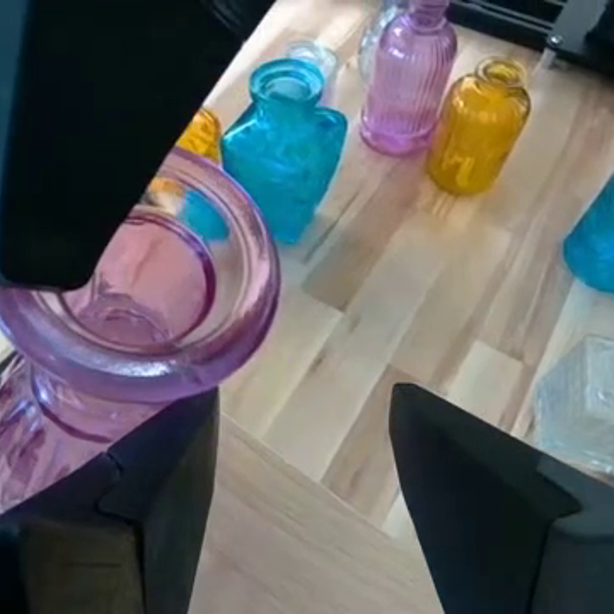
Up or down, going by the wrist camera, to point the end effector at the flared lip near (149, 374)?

Up

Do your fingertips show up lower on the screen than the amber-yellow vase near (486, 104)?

Yes

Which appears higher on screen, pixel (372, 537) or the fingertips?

The fingertips

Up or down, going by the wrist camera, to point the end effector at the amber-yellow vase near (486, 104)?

Up

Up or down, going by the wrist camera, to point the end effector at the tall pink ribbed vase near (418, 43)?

Up

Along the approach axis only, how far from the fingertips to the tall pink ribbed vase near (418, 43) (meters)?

0.358 m

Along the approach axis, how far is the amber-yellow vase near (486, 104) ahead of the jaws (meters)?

0.335 m

